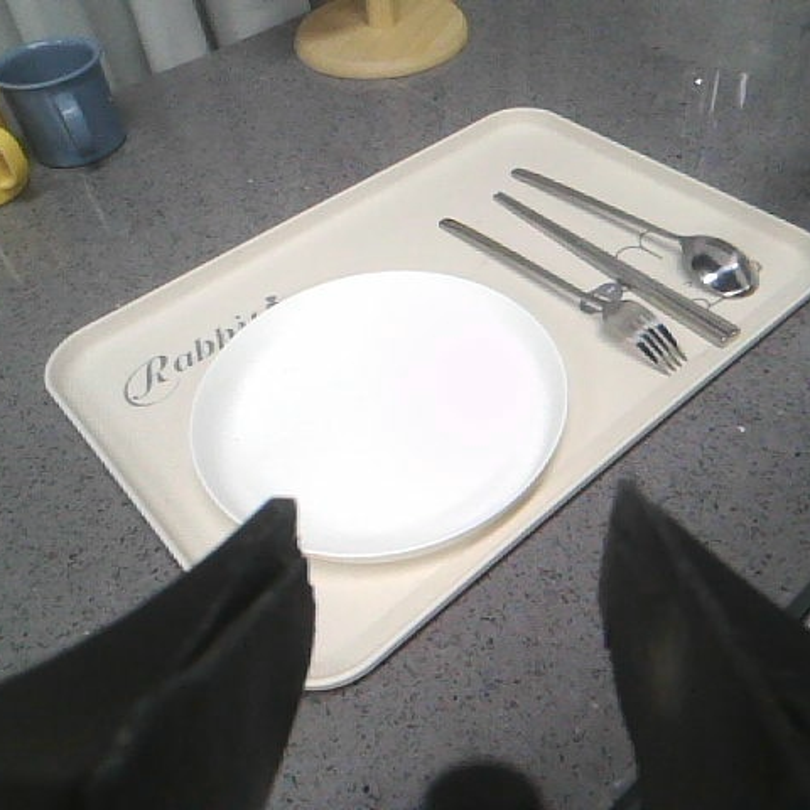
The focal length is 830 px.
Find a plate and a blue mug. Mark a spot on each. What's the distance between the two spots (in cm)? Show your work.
Plate: pixel (392, 400), depth ≈ 42.0 cm
Blue mug: pixel (51, 80), depth ≈ 55.9 cm
Offset in the image plane ≈ 31.8 cm
Depth offset = 55.9 − 42.0 = 13.9 cm
Distance = √(offset in the image plane² + depth offset²) = √(31.8² + 13.9²) = 34.7 cm
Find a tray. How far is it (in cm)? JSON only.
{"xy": [122, 378], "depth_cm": 45.0}
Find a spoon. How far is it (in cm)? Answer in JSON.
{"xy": [716, 262], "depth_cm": 47.5}
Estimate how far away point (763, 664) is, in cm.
7.6
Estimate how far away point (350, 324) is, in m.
0.46
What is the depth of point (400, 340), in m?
0.45
